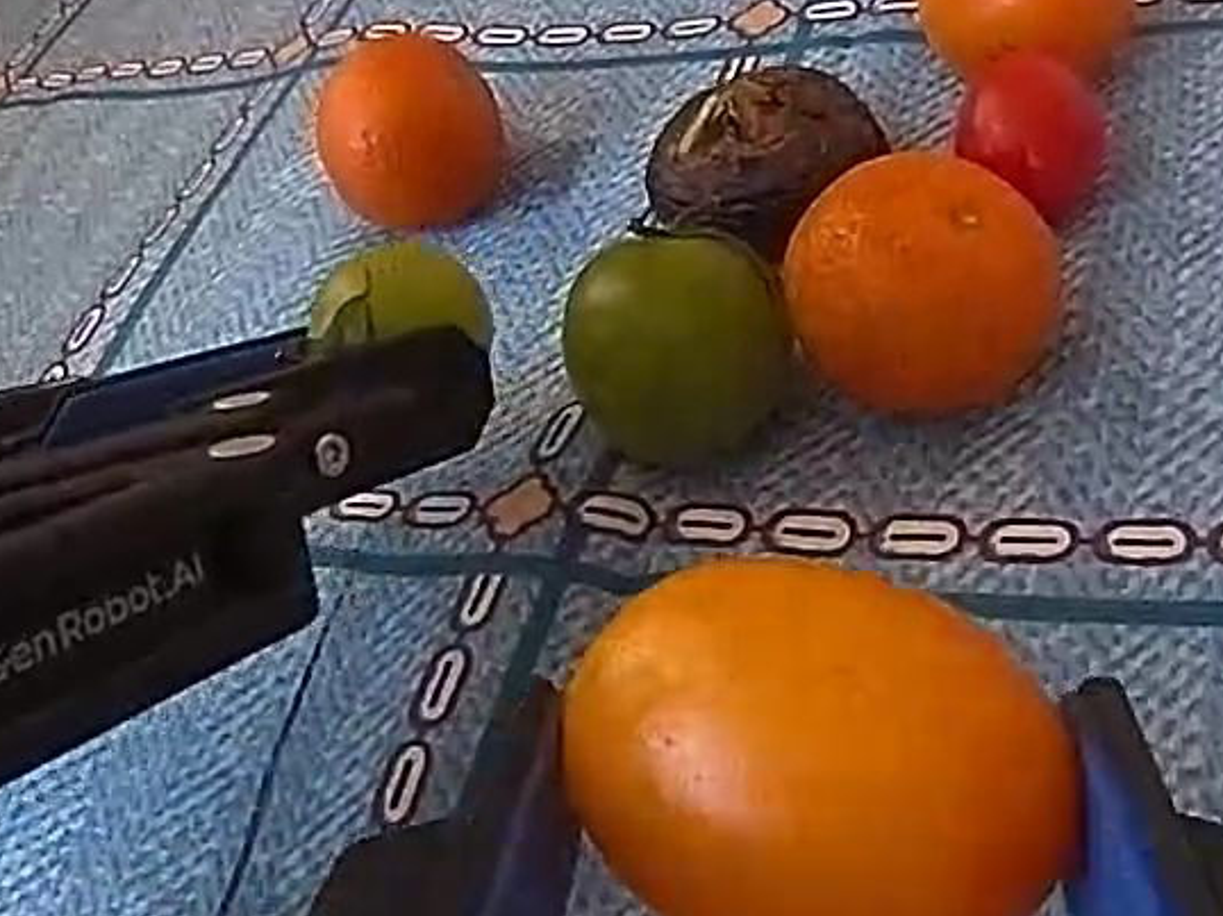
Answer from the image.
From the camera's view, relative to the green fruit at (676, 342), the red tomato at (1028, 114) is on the right.
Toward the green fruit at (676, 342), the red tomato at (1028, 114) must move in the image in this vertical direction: down.
